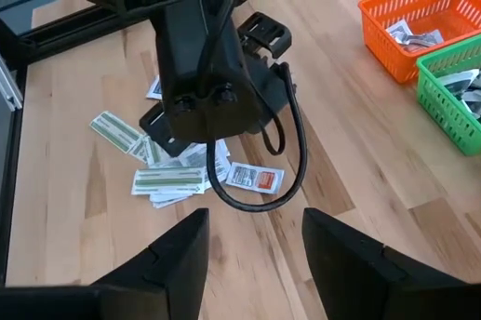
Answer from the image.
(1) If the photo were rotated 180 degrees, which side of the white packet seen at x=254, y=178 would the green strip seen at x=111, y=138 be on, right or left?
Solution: right
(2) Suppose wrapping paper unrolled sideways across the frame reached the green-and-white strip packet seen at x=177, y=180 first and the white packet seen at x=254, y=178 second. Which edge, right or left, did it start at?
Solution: left
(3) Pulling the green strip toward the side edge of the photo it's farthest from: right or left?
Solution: right
